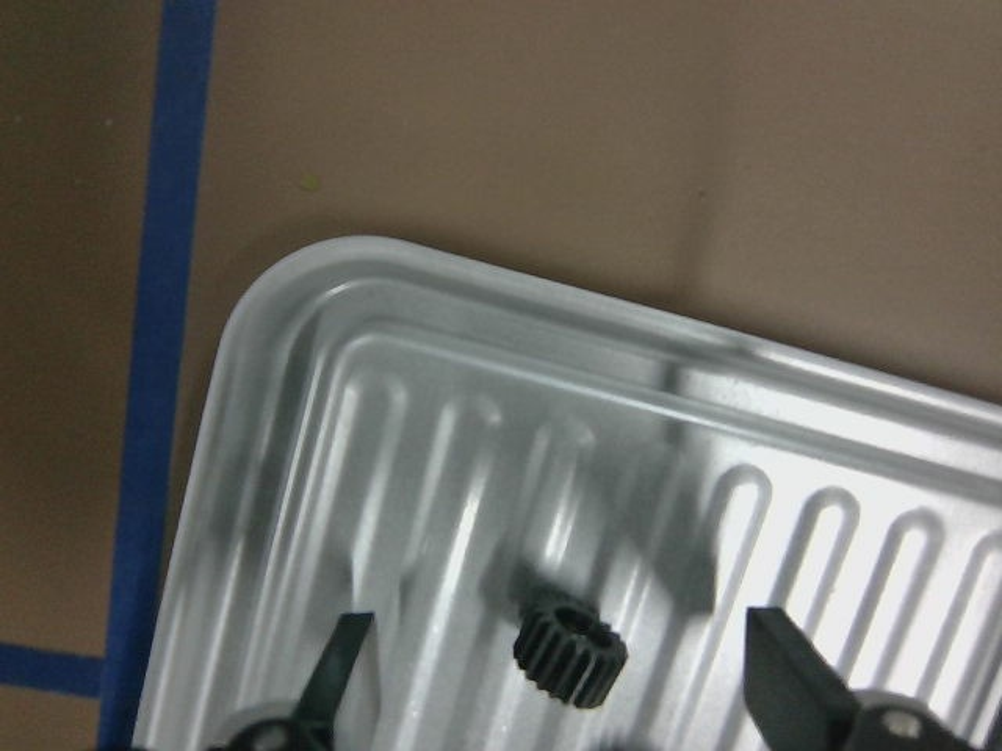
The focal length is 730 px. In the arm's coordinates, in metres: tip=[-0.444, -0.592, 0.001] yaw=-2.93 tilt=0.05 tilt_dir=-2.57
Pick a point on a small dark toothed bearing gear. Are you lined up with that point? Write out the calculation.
Small dark toothed bearing gear: pixel (569, 653)
Where the gripper would land: (557, 637)
Gap right in the image ~ -0.001 m
Gap up in the image ~ 0.006 m, after correcting for the viewing angle (in raw pixels, the point is below the landing spot)
Image right, in the arm's axes = (cos(yaw), sin(yaw)) = (cos(-2.93), sin(-2.93)) = (-0.978, -0.210)
Image up, in the arm's axes = (-sin(yaw), cos(yaw)) = (0.210, -0.978)
Move = gap right * image right + gap up * image up = -0.001 * (-0.978, -0.210) + 0.006 * (0.210, -0.978) = (0.002, -0.006) m
Goal = tip + move = (-0.444, -0.592) + (0.002, -0.006) = (-0.442, -0.598) m
Distance to move = sqrt(0.002**2 + (-0.006)**2) = 0.006 m
Lined up (within 0.02 m)? 0.006 < 0.02, so yes
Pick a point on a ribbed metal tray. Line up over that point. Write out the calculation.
Ribbed metal tray: pixel (440, 431)
Where the gripper would land: (557, 637)
Gap right in the image ~ -0.025 m
Gap up in the image ~ 0.047 m
Image right, in the arm's axes = (cos(yaw), sin(yaw)) = (cos(-2.93), sin(-2.93)) = (-0.978, -0.210)
Image up, in the arm's axes = (-sin(yaw), cos(yaw)) = (0.210, -0.978)
Move = gap right * image right + gap up * image up = -0.025 * (-0.978, -0.210) + 0.047 * (0.210, -0.978) = (0.034, -0.041) m
Goal = tip + move = (-0.444, -0.592) + (0.034, -0.041) = (-0.410, -0.633) m
Distance to move = sqrt(0.034**2 + (-0.041)**2) = 0.053 m
Already lined up (within 0.02 m)? 0.053 >= 0.02, so no
